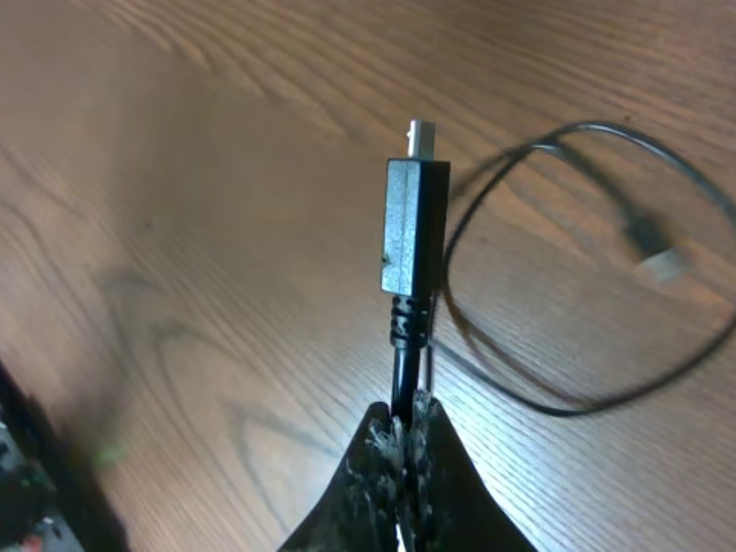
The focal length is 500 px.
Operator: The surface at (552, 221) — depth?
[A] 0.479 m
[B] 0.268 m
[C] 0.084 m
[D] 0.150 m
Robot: B
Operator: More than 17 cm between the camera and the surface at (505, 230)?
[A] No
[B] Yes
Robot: B
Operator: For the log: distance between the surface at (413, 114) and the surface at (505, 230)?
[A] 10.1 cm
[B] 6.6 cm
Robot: A
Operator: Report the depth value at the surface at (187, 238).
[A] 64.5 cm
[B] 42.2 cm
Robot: B
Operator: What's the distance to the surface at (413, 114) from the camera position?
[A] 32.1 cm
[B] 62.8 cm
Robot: A
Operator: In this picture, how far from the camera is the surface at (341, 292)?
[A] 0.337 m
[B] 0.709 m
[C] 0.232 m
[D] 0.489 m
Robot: A
